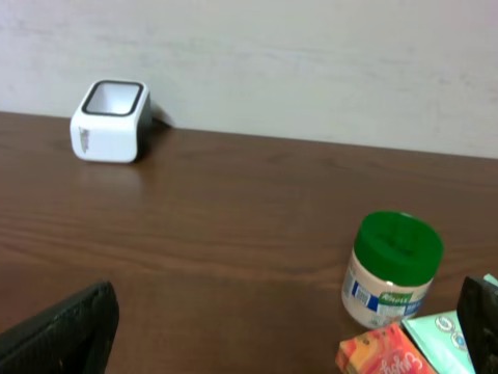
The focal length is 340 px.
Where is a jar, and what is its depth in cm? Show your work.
Location: (396, 250)
Endpoints: (351, 258), (429, 284)
Size in pixels = sqrt((429 - 351)^2 + (284 - 258)^2) = 82 px
True size: about 6.0 cm
Distance = focal length * true size / size in pixels = 340 * 6.0 / 82 = 24.9 cm
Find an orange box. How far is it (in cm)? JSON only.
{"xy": [381, 352], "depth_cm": 23.5}
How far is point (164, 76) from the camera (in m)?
0.571
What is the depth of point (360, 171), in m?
0.542
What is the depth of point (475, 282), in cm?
8.8
